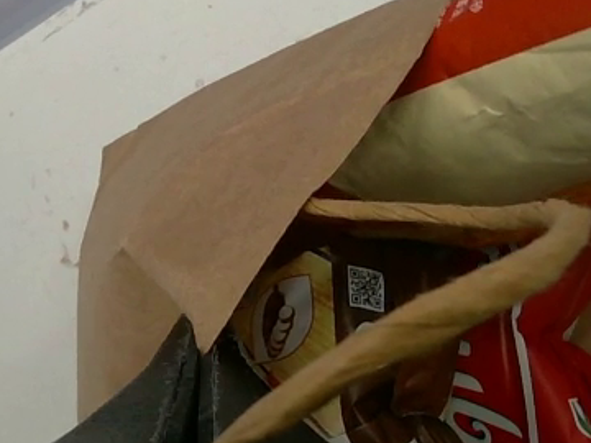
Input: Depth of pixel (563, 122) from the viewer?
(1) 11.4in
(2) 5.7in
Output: (2) 5.7in
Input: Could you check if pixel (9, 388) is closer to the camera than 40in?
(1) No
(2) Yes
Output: (2) Yes
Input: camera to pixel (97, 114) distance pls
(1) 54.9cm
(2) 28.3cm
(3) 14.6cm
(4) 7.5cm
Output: (1) 54.9cm
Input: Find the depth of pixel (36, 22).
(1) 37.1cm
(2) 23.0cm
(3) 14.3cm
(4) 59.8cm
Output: (4) 59.8cm
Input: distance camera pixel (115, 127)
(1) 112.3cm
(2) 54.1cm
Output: (2) 54.1cm
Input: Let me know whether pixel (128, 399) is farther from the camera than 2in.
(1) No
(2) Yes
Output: (2) Yes
